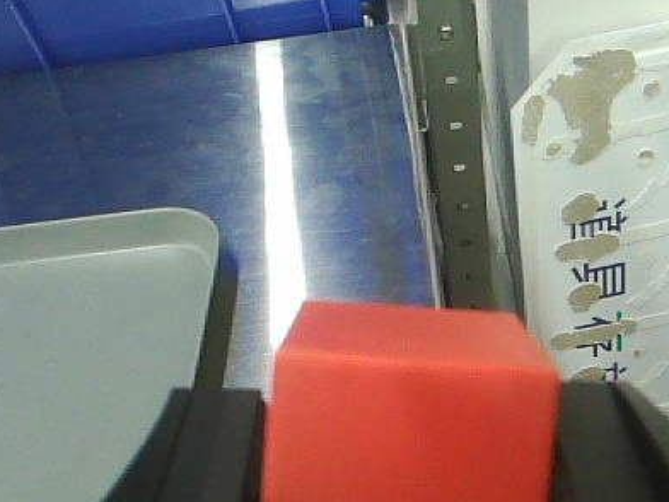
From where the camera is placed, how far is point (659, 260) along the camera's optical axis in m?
0.976

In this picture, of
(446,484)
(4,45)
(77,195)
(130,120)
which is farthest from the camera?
(4,45)

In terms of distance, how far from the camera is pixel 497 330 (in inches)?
4.26

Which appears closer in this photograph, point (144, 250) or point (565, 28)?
point (144, 250)

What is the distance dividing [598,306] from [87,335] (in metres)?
0.759

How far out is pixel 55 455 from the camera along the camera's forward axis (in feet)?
1.134

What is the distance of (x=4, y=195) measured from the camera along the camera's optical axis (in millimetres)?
488

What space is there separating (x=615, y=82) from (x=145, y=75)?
490 millimetres

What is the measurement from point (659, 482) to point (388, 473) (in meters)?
0.029

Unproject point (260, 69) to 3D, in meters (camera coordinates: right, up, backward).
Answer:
(-0.048, 0.118, -0.546)

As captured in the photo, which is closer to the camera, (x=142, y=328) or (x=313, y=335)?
(x=313, y=335)

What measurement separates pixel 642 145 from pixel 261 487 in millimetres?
862

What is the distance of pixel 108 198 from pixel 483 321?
38.4 centimetres

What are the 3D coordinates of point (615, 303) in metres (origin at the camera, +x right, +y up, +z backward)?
(0.343, -0.064, -1.013)

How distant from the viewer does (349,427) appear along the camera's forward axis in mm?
92

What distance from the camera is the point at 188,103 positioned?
1.734 feet

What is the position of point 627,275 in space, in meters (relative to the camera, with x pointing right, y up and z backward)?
(0.349, -0.030, -0.986)

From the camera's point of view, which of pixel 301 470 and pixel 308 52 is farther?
pixel 308 52

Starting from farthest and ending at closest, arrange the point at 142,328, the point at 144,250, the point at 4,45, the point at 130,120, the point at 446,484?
the point at 4,45, the point at 130,120, the point at 144,250, the point at 142,328, the point at 446,484

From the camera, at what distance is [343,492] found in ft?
0.307

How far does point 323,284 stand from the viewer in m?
0.391

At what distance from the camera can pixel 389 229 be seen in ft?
1.348

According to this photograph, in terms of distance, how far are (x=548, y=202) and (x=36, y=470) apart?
682mm
